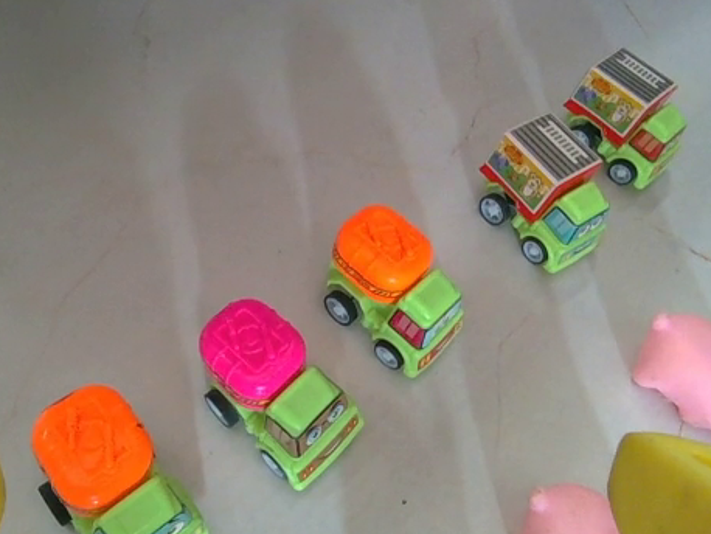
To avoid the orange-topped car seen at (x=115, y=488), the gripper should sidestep right.
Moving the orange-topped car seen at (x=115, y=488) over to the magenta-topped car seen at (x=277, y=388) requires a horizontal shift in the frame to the right.
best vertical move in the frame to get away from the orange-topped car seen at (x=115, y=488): up
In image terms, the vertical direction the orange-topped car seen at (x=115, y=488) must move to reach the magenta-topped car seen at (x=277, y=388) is up.
